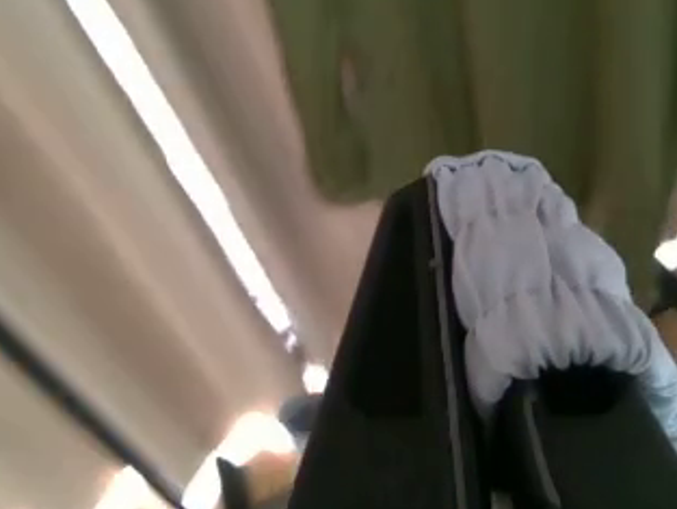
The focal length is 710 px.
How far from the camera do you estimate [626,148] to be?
1.741 ft

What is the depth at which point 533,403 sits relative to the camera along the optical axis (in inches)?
3.28

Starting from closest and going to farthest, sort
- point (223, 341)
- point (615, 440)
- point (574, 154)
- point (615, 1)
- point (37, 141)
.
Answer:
point (615, 440) < point (615, 1) < point (574, 154) < point (37, 141) < point (223, 341)

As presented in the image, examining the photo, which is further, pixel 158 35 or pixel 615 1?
pixel 158 35

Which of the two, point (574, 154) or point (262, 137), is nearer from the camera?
point (574, 154)

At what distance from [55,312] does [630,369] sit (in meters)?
0.823

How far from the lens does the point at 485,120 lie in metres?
0.590

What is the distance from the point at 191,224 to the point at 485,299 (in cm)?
71.3

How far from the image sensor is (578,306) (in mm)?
89

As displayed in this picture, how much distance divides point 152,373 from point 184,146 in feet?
1.234

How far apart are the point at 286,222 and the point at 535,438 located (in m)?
0.777

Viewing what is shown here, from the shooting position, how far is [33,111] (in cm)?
69.9

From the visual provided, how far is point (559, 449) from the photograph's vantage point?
79 millimetres

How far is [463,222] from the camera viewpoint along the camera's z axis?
108mm

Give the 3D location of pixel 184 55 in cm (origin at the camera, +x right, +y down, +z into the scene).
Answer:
(-14.1, -18.4, 66.2)

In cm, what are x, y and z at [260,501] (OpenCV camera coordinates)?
(-11.3, 36.0, 106.8)

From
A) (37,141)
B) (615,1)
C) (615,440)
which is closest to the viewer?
(615,440)

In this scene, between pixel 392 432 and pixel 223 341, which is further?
pixel 223 341

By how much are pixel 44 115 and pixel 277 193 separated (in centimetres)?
25.1

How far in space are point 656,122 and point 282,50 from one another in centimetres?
35.3

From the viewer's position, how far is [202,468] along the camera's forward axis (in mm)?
1109

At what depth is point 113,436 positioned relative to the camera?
712 millimetres

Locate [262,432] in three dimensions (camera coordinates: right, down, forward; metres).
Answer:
(-0.116, 0.272, 1.124)
